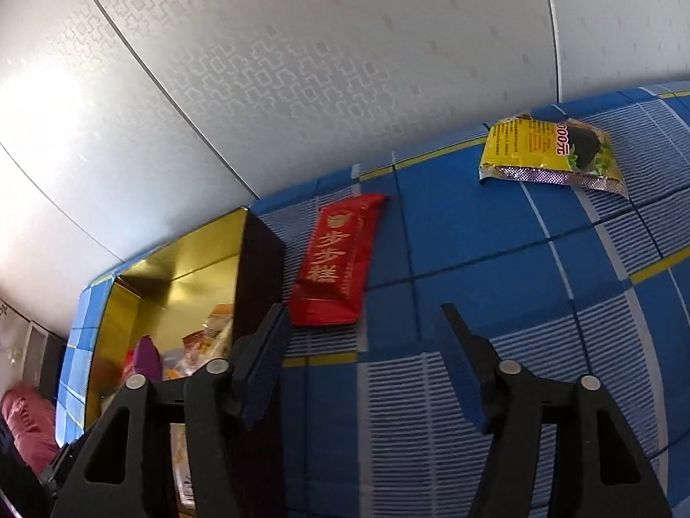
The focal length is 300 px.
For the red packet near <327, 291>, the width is 50 mm.
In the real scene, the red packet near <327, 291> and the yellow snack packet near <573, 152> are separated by 201 mm, point to point.
